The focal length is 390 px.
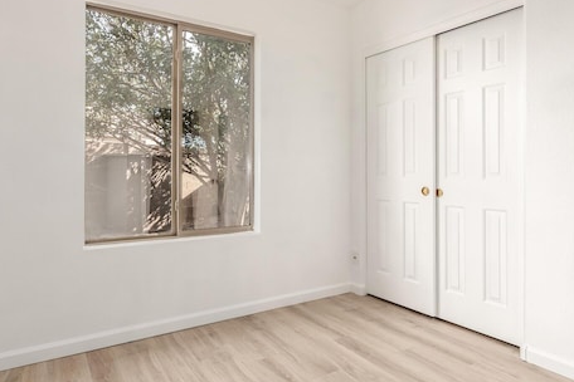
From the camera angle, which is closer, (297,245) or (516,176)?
(516,176)

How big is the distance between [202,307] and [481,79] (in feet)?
8.33

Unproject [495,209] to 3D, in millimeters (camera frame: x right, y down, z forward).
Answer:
(1381, 115, 2744)

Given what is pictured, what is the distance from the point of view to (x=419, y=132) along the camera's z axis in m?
3.13

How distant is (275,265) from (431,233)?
124 cm

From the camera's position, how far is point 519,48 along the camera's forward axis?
255 centimetres

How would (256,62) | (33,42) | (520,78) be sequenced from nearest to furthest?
(33,42), (520,78), (256,62)

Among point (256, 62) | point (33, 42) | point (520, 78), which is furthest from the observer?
point (256, 62)

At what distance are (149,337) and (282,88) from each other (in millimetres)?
2133

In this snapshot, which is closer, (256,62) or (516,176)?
(516,176)

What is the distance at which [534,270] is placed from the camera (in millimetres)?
2462

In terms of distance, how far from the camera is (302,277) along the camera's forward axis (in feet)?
11.3

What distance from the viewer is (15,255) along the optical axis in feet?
7.01

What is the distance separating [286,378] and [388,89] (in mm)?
2391

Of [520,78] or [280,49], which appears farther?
[280,49]

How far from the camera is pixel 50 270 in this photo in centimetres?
226

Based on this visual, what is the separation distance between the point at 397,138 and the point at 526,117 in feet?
3.31

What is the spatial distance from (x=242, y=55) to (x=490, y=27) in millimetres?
1773

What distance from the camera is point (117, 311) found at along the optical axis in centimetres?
249

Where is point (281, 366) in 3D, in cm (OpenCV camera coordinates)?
(-4, 101, 232)

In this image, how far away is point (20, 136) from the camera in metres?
2.12

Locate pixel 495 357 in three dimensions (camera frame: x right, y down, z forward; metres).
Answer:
(1.24, 0.99, 2.52)

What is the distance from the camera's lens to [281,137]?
127 inches
